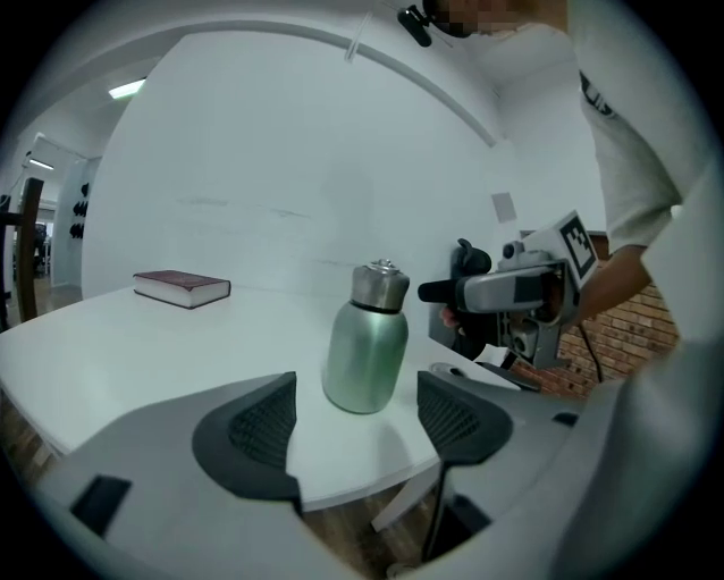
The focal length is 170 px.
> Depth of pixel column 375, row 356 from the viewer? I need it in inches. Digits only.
5.4
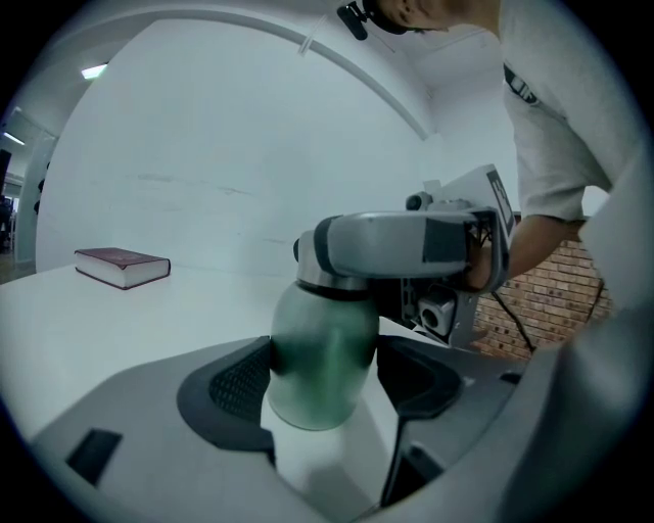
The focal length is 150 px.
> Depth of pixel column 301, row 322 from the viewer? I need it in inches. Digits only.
2.7
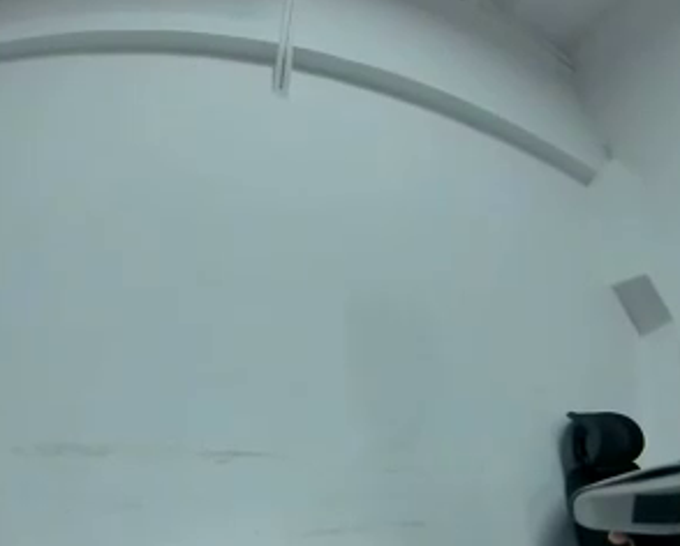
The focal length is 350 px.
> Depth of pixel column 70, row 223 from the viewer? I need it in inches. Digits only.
27.3
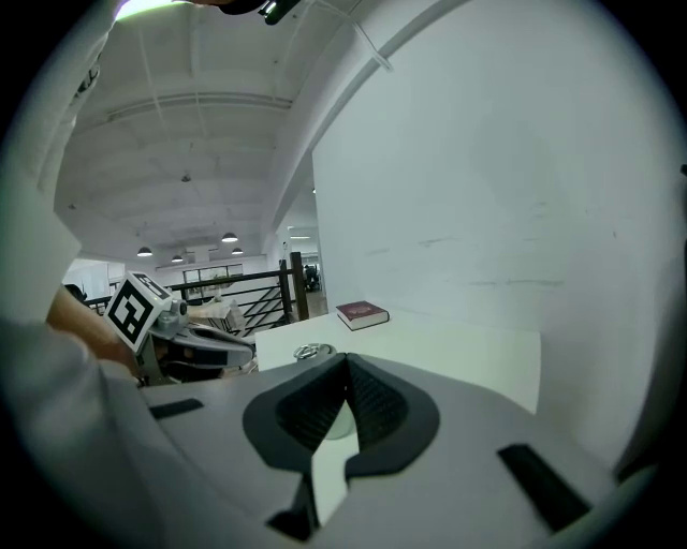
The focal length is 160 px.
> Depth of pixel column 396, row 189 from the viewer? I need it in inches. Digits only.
25.8
